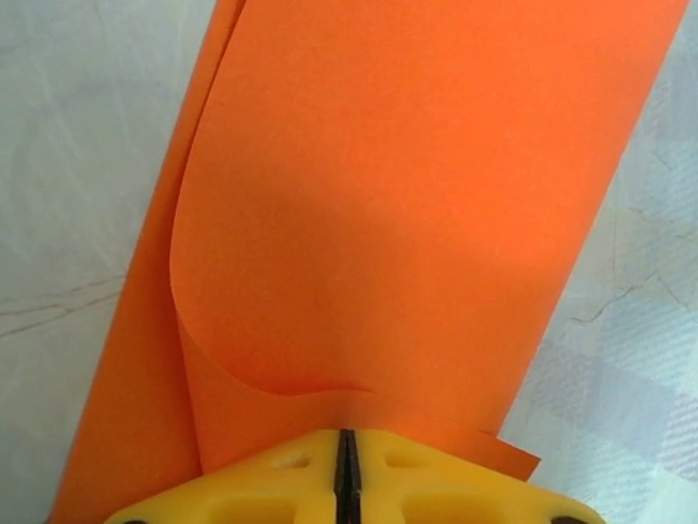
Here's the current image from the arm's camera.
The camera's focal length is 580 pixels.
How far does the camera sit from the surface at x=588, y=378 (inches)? 6.9 inches.
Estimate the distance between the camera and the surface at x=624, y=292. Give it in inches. 7.1 inches.
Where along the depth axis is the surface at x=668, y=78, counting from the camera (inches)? 6.2 inches.
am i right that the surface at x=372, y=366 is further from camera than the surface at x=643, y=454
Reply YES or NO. NO.
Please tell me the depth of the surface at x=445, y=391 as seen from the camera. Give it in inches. 4.5 inches.
